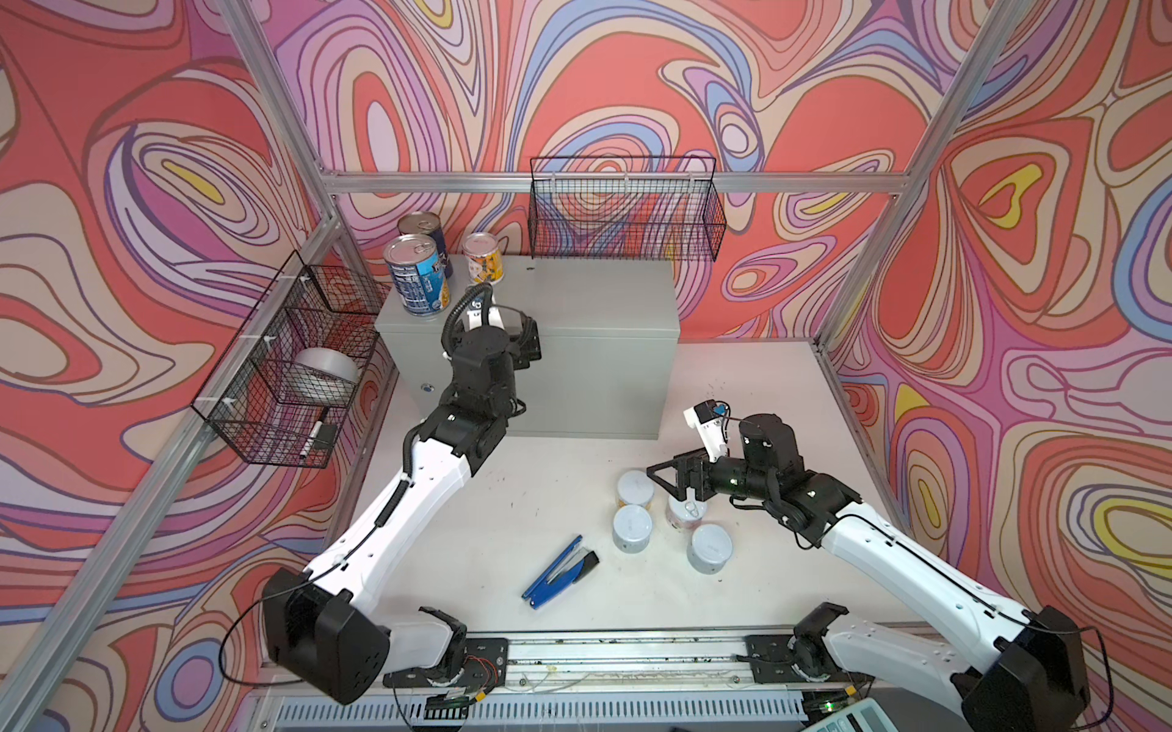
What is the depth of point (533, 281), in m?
0.881
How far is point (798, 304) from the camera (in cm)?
120.8
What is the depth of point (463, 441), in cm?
51.9
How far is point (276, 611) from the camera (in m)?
0.398
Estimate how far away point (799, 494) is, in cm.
57.2
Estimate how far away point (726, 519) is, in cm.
90.5
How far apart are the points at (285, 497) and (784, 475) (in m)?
0.854
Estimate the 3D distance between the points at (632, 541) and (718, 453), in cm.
25.7
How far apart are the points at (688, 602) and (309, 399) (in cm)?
75.7
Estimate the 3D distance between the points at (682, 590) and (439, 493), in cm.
54.1
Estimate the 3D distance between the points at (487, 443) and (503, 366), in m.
0.095
